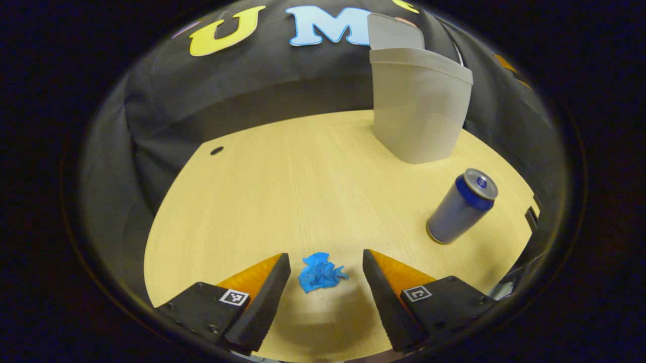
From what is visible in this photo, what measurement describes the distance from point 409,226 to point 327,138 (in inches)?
12.92

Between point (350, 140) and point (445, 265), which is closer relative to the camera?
point (445, 265)

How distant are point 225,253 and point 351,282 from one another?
184 millimetres

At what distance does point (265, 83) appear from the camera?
1.570ft

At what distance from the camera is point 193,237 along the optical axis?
0.21 meters

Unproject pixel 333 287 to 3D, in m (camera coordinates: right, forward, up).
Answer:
(0.014, 0.155, -0.134)

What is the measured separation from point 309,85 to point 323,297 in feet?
2.38

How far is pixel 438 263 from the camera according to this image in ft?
0.50

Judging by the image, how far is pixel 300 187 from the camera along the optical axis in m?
0.29

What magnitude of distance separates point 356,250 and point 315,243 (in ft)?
0.18

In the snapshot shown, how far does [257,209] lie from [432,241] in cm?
28.4

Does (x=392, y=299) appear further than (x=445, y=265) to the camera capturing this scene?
No

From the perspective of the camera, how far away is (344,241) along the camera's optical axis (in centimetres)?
20.2

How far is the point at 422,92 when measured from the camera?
188 mm

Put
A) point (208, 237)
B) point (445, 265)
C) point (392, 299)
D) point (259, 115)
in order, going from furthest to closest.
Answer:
point (259, 115) > point (208, 237) > point (445, 265) > point (392, 299)

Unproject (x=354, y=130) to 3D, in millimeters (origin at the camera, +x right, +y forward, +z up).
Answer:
(101, 457, 198)

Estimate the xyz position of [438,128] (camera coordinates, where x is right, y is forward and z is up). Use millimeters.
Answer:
(233, 238, 132)

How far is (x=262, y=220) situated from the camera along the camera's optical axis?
0.24 m

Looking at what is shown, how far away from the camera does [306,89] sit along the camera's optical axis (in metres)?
0.54

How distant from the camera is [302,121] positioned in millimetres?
560

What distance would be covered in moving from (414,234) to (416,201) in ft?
0.23

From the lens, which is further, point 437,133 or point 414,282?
point 437,133

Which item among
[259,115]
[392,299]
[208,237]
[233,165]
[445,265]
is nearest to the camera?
[392,299]
